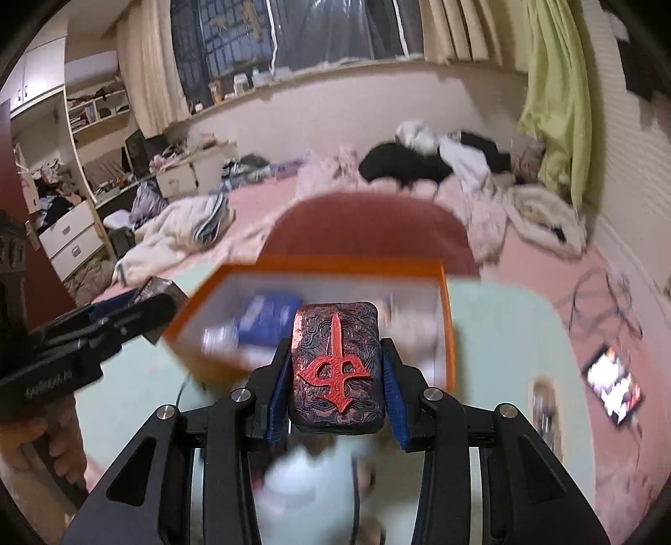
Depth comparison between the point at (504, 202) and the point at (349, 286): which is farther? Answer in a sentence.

Depth comparison of the point at (504, 202) and the point at (349, 286): the farther is the point at (504, 202).

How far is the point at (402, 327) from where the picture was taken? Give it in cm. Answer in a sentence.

Along the camera's viewing axis, the point at (402, 327) is 22.1 cm out.

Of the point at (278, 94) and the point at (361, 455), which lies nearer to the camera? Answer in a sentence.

Between the point at (361, 455) and the point at (278, 94), the nearer to the camera turns out to be the point at (361, 455).

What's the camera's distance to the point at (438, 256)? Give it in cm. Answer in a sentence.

Along the camera's viewing axis, the point at (438, 256) is 32.3 cm out.

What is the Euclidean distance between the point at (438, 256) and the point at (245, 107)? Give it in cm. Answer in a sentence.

The distance separating the point at (438, 256) and the point at (245, 107) is roughly 158.0 cm.

